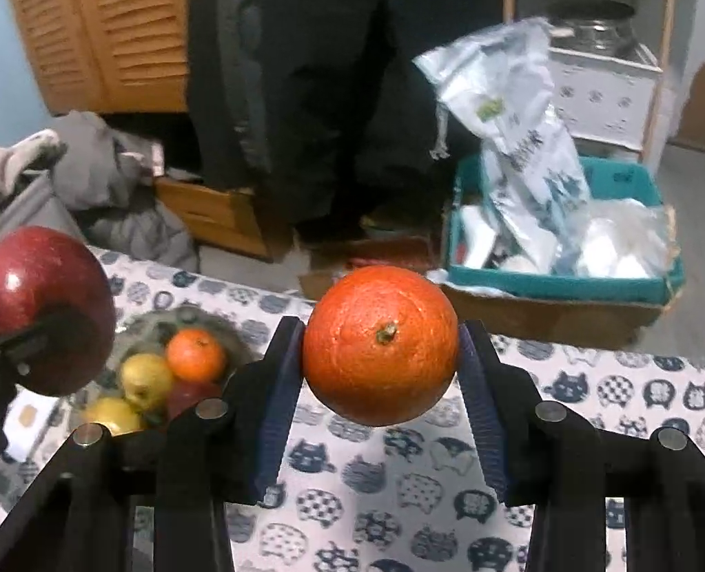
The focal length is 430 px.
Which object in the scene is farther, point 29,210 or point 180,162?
point 180,162

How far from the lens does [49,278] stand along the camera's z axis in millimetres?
137

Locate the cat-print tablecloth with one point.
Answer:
[639,427]

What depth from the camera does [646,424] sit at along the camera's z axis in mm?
347

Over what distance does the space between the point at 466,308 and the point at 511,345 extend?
181 millimetres

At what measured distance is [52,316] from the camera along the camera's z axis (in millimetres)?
138

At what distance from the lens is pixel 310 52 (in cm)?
49.3

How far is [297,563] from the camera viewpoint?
30.7 centimetres

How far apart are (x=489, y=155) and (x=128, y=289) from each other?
543 mm

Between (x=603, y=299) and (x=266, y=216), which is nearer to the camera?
(x=603, y=299)

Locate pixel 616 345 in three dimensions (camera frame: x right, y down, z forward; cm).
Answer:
(43.0, 11.4, 60.2)

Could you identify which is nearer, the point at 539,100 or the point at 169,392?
the point at 169,392

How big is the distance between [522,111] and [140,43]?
75.3 centimetres

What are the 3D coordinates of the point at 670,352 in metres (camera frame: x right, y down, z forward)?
(0.715, 0.181, 0.766)

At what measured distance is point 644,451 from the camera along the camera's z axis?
2.52 inches

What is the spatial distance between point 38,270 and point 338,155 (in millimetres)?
571

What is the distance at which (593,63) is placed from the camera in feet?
1.786

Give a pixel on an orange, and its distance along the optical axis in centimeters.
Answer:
(380, 343), 9.9 centimeters

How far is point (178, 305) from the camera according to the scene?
0.527 m

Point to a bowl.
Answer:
[140,330]
